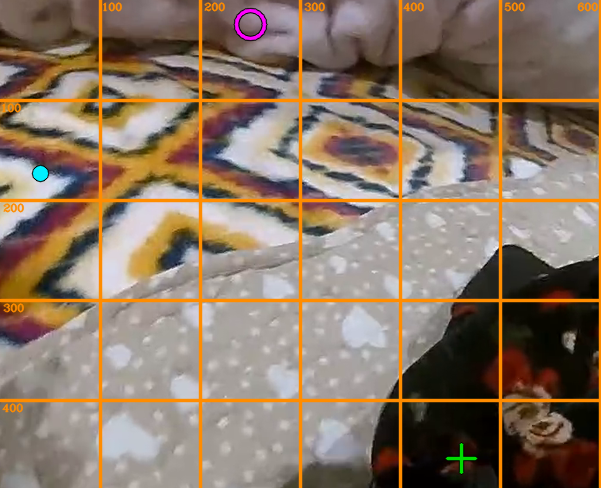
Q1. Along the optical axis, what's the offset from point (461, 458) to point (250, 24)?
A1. From the camera, point (250, 24) is more distant than point (461, 458) by 221 millimeters.

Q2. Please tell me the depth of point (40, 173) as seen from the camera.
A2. From where the picture was taken, point (40, 173) is about 215 millimeters away.

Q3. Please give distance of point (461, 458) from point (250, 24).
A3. Taking depth into account, point (461, 458) and point (250, 24) are 307 millimeters apart.

